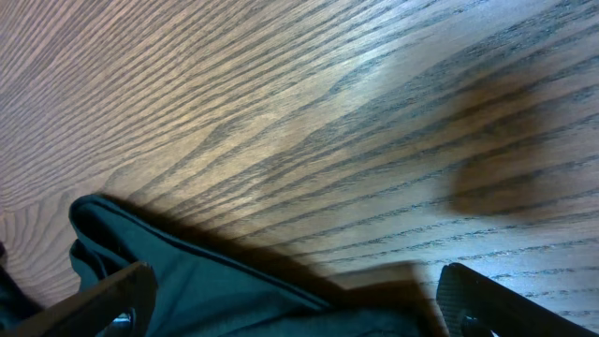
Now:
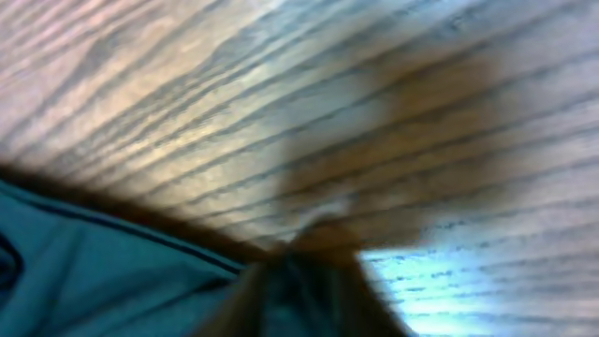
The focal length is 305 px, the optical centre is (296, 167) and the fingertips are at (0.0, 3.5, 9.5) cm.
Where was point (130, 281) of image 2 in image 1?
[232, 301]
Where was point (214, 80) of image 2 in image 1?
[305, 157]
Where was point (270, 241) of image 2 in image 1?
[345, 278]
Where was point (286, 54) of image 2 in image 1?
[361, 143]
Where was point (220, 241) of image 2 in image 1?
[304, 275]
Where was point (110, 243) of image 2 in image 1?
[218, 271]
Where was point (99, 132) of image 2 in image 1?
[214, 188]
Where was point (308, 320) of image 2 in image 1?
out of view
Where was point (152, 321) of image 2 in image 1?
[248, 334]
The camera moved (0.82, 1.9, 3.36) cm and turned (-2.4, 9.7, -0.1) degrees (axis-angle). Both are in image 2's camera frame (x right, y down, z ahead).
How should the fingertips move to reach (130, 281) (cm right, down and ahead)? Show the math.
Same point in image 1: (232, 301)
Lens distortion: small
Without the rotation = (232, 301) rotated by (2.4, -9.7, 0.1) degrees = (177, 292)
Parallax in x = 177 - 130 = 47 px
Pixels from centre = 177 - 296 = -119 px
Depth = (focal length · move right - pixels from centre · move ahead) / parallax = (305 · 0.82 - (-119) · 3.36) / 47 = (250.1 - (-399.84)) / 47 = 649.94 / 47 = 13.8 cm
Right of the camera = (x - centre x) · depth / focal length = (130 - 296) · 13.8 / 305 = -7.5 cm
Down from the camera = (y - centre y) · depth / focal length = (281 - 167) · 13.8 / 305 = 5.2 cm
Offset = (right, down, depth) - fingertips = (-7.5, 5.2, 13.8) - (0.0, 3.5, 9.5) = (-7.5, 1.7, 4.3) cm
Between the fingers? no
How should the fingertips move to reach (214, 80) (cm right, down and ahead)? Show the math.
Same point in image 1: (305, 157)
Lens distortion: small
Without the rotation = (305, 157) rotated by (2.4, -9.7, 0.1) degrees = (253, 144)
Parallax in y = 144 - 80 = 64 px
Pixels from centre = 144 - 167 = -23 px
Depth = (focal length · move down - pixels from centre · move ahead) / parallax = (305 · 1.9 - (-23) · 3.36) / 64 = (579.5 - (-77.28)) / 64 = 656.78 / 64 = 10.3 cm
Right of the camera = (x - centre x) · depth / focal length = (214 - 296) · 10.3 / 305 = -2.8 cm
Down from the camera = (y - centre y) · depth / focal length = (80 - 167) · 10.3 / 305 = -2.9 cm
Offset = (right, down, depth) - fingertips = (-2.8, -2.9, 10.3) - (0.0, 3.5, 9.5) = (-2.8, -6.4, 0.8) cm
Between the fingers? no
